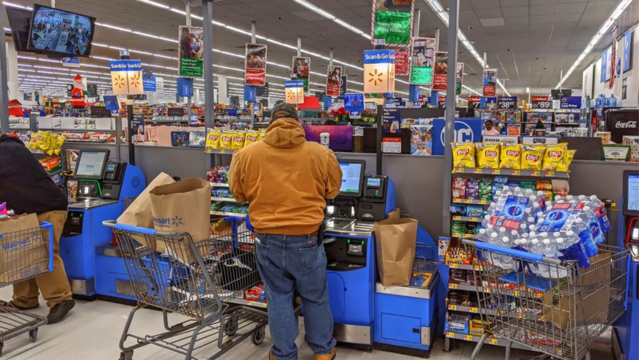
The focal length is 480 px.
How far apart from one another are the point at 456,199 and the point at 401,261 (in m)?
0.66

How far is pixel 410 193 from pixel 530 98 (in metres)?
41.3

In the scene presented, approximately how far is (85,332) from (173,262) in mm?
1542

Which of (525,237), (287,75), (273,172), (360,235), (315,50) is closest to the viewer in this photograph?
(525,237)

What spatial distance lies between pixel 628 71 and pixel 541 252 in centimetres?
1316

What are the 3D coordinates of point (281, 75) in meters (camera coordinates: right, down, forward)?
(-2.21, -6.08, 27.92)

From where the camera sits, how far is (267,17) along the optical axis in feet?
42.5

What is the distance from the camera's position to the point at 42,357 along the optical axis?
11.9 ft

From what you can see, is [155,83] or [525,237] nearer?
[525,237]

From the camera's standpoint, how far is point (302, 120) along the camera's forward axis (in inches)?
384

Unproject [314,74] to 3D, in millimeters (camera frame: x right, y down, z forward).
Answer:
(-266, -6005, 27109)

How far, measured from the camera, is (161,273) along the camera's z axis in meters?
3.19

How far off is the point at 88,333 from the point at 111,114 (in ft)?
22.6

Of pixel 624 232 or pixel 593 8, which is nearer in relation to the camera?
pixel 624 232

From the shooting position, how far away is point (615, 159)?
3.94 meters

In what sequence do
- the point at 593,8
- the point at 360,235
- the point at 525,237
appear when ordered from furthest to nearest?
the point at 593,8 → the point at 360,235 → the point at 525,237

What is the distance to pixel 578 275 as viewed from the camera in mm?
2320

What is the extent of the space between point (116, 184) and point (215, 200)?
50.6 inches

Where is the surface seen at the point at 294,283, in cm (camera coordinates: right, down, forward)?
(-17, 70, 324)

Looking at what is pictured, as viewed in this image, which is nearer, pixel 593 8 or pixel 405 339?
pixel 405 339

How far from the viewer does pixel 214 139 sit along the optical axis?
4832mm

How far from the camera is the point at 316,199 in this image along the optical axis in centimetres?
311

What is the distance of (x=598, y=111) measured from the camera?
41.1 feet
